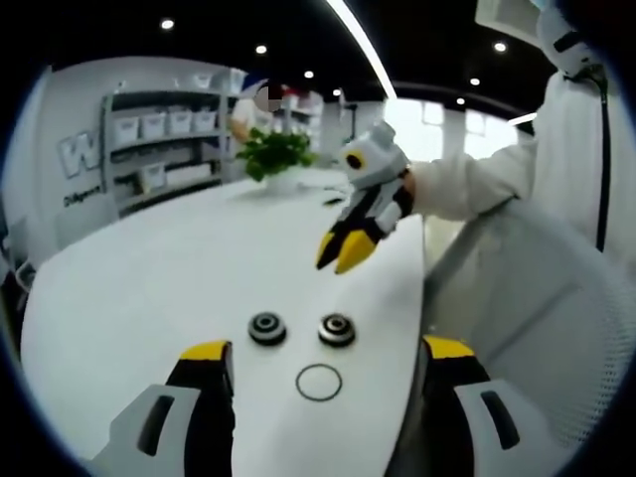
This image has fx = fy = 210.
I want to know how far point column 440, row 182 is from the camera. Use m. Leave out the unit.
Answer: 0.270
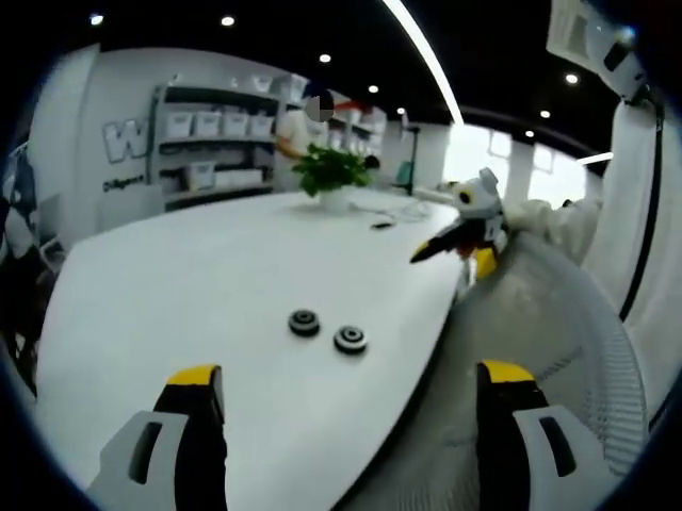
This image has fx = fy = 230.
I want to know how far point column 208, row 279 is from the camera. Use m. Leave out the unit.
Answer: 0.387
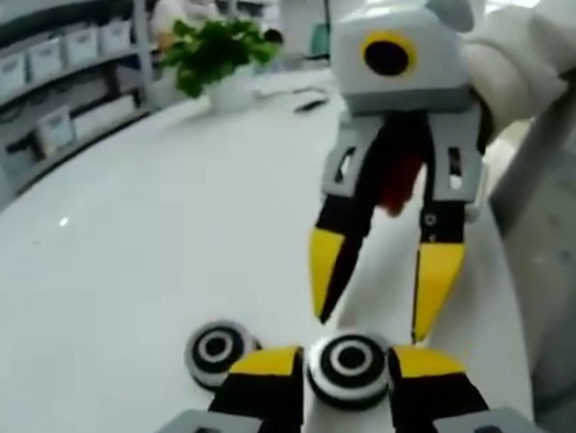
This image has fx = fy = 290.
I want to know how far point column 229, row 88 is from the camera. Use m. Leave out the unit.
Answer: 0.750
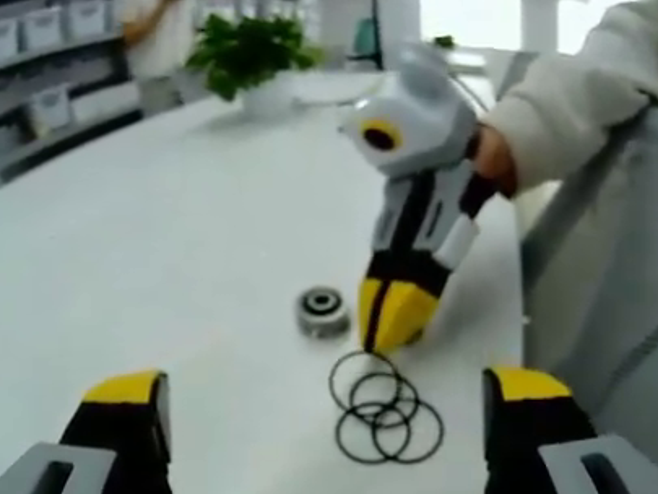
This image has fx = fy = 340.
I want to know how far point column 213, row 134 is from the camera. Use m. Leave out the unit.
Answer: 0.782
